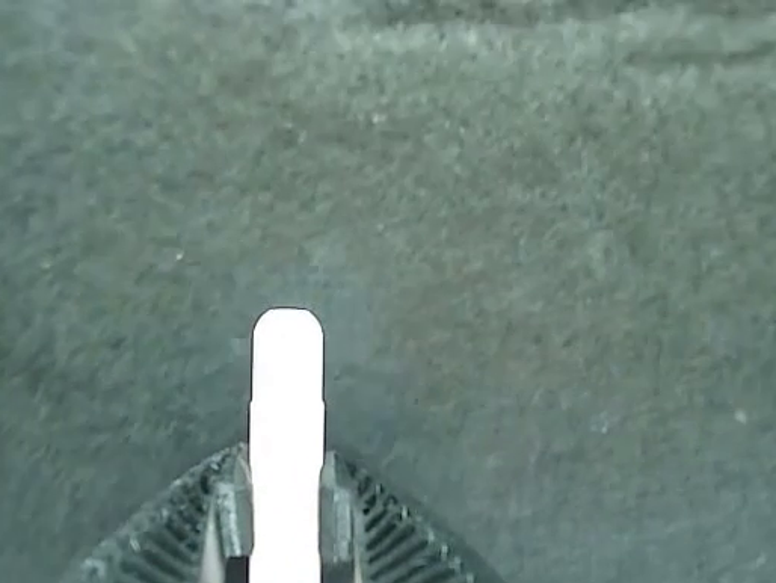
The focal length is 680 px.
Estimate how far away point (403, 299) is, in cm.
12.7
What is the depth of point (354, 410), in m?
0.13
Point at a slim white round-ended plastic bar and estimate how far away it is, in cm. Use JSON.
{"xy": [286, 434], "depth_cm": 12.3}
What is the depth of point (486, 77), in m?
0.12
